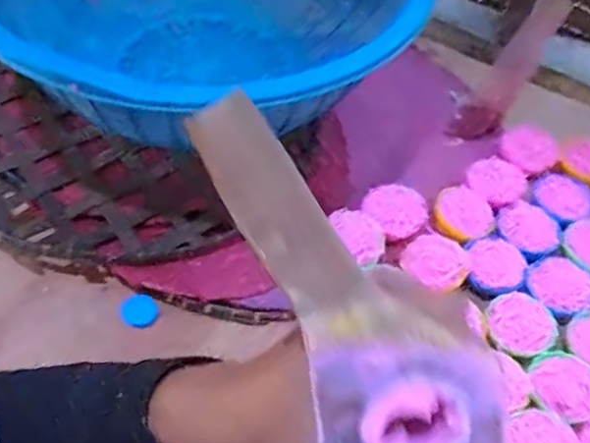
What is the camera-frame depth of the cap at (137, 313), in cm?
55.4
